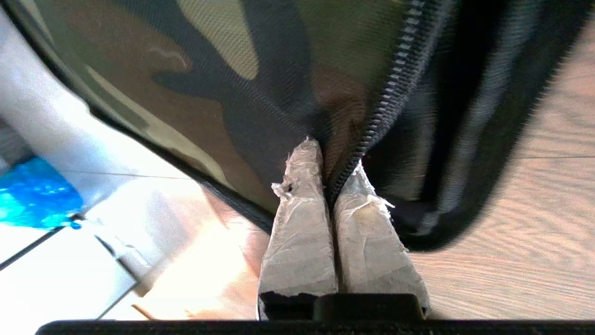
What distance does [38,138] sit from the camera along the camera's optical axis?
1.294 meters

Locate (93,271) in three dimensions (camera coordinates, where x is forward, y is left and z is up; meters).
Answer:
(1.894, 1.303, -0.646)

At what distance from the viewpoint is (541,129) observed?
0.746 feet

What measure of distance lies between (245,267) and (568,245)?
635mm

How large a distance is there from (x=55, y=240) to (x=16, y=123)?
0.716 m

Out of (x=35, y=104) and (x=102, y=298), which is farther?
(x=102, y=298)

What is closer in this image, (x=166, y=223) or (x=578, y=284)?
(x=578, y=284)

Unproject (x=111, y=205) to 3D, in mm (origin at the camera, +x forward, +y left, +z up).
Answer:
(1210, 757, -146)

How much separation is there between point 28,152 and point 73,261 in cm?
72.3

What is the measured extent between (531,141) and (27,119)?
163.6 cm

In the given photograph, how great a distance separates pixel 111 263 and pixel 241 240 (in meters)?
1.758

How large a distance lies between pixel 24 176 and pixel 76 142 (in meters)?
0.709

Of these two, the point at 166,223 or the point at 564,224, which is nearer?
the point at 564,224

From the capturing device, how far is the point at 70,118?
0.874 m

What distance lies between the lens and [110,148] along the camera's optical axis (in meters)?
0.813

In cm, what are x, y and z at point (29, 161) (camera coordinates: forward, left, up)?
(145.6, 130.8, 3.7)

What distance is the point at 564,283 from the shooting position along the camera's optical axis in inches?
11.18

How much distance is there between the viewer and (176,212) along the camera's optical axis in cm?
79.6

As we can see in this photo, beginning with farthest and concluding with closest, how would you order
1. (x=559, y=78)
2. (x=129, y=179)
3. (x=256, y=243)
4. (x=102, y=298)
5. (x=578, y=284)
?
(x=102, y=298) → (x=129, y=179) → (x=256, y=243) → (x=578, y=284) → (x=559, y=78)

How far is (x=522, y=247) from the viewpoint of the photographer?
11.36 inches

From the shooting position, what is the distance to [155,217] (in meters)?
0.938

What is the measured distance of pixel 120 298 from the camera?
6.656ft

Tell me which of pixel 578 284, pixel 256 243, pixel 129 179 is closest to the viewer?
pixel 578 284
